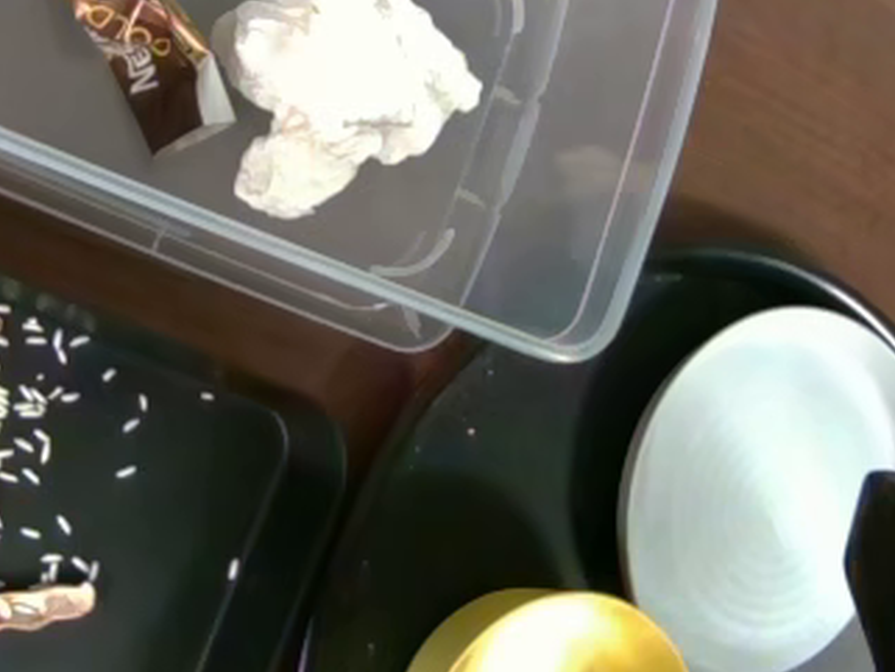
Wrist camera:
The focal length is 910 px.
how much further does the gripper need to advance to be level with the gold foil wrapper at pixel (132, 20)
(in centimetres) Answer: 22.4 centimetres ahead.
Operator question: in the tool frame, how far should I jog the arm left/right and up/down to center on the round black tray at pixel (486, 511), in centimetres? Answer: To line the gripper up with the round black tray at pixel (486, 511) in its own frame, it should move 2.8 centimetres to the right and 20.1 centimetres down.
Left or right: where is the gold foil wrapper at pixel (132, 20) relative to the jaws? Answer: Left, I think.
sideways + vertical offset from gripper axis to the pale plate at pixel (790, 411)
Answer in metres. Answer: To center the pale plate at pixel (790, 411) on the tool axis, the gripper moves 0.176 metres to the right and 0.203 metres down.
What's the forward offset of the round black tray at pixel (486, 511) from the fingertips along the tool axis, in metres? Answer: Roughly 0.204 metres.
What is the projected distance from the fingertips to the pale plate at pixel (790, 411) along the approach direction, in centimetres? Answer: 27.0 centimetres more.
